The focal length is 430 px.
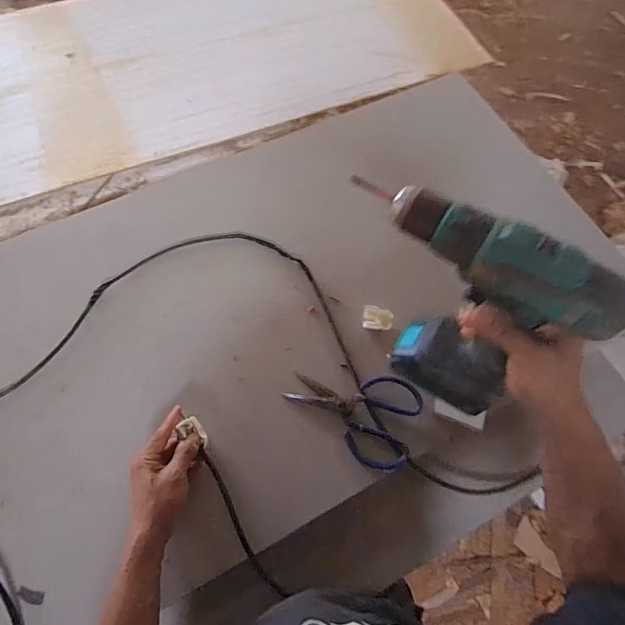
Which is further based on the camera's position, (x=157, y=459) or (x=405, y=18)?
(x=405, y=18)

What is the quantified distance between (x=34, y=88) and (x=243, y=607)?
1024 mm

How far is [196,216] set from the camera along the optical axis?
0.896 m

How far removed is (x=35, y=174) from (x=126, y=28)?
403 millimetres

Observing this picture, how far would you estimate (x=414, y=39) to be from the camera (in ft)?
3.191

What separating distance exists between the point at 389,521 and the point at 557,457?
0.932ft

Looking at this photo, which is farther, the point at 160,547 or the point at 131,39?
the point at 131,39

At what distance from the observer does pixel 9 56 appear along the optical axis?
902mm

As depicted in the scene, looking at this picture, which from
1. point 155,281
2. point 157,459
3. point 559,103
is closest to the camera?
point 157,459

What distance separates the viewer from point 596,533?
372mm

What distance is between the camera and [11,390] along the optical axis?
0.599m

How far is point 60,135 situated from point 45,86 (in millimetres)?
142

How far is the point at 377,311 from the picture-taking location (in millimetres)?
677

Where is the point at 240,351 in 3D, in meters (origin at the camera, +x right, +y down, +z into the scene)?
(-0.110, 0.059, 0.646)

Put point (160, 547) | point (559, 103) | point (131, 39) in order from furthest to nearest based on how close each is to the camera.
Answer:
point (559, 103) → point (131, 39) → point (160, 547)

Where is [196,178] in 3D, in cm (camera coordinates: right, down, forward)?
(-23.8, -27.5, 86.8)

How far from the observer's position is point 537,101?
200.2cm

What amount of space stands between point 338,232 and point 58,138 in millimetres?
601

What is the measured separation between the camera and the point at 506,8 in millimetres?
2183

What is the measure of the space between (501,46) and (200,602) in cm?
252.5

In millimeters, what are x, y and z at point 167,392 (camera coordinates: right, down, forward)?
(-215, 119, 623)

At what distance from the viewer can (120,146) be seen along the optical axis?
32.60 inches

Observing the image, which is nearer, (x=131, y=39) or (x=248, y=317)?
(x=248, y=317)
